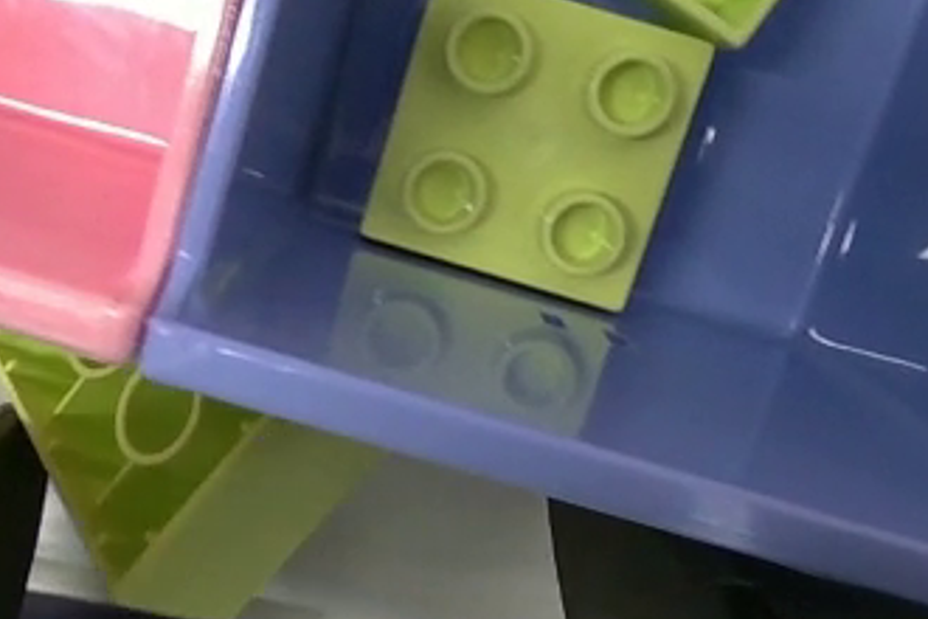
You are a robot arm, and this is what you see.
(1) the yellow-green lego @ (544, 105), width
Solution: Around 0.031 m across.
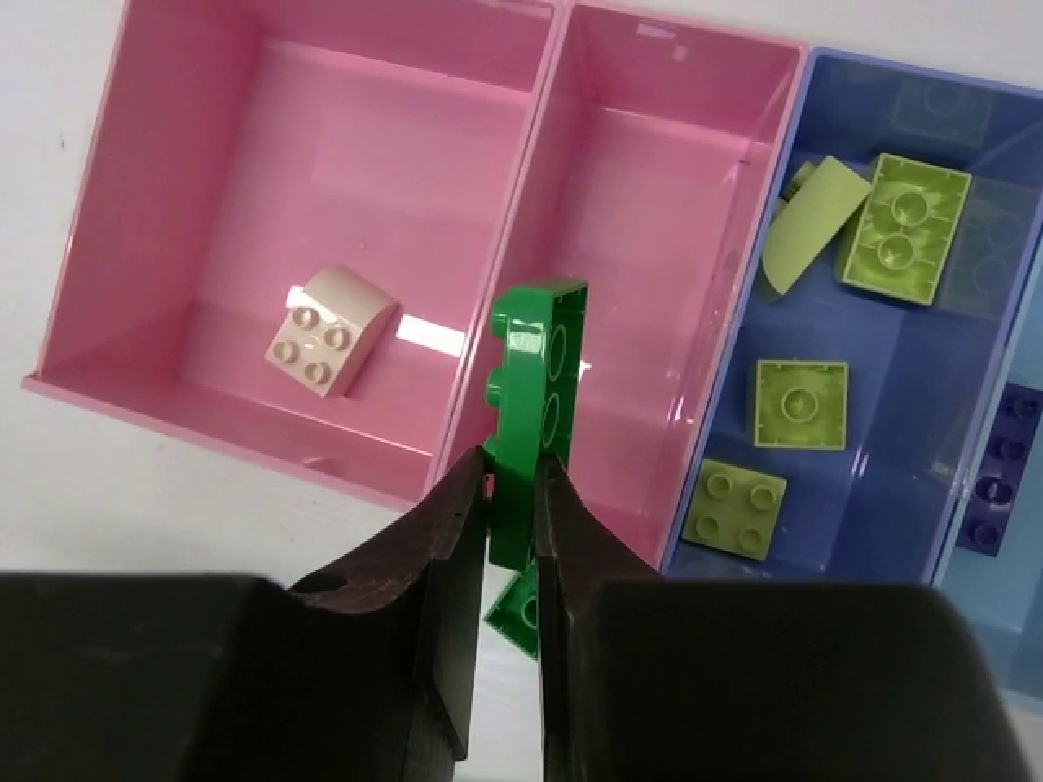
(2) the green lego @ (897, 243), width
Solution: Around 0.034 m across.
